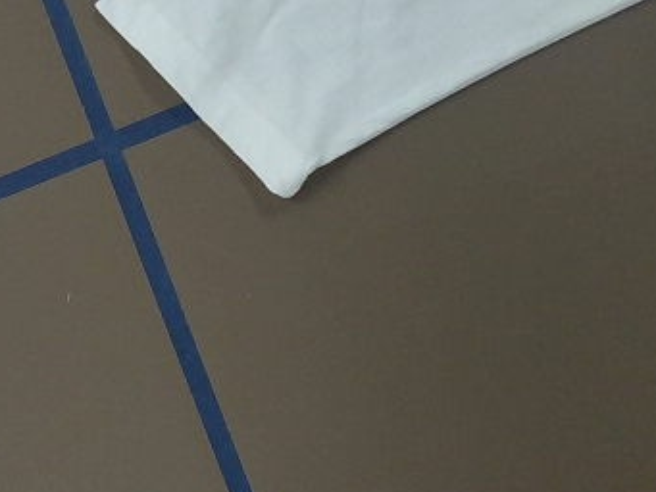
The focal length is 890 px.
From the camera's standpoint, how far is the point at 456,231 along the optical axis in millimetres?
408

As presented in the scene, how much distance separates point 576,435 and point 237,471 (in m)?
0.15

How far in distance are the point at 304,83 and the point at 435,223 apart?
86 mm

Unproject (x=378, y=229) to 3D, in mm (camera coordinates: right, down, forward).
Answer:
(22, -7, 408)

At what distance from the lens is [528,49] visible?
0.41m

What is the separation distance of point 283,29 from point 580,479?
0.784 feet

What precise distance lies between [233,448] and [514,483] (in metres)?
0.12

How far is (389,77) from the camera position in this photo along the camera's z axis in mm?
408

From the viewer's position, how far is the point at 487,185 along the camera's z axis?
0.41 meters

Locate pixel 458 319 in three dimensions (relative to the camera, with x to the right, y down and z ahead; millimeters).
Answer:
(58, 33, 407)

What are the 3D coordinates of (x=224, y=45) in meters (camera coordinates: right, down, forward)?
(-0.047, -0.092, 0.407)

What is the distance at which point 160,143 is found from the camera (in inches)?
16.05

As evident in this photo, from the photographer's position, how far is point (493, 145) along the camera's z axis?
41.0 cm

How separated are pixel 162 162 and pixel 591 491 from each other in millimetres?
240

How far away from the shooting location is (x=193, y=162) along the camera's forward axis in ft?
1.34

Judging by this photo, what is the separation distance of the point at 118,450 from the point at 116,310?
6.4cm

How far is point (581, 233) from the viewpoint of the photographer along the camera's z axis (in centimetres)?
40.9

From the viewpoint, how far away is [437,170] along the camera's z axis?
40.9 centimetres
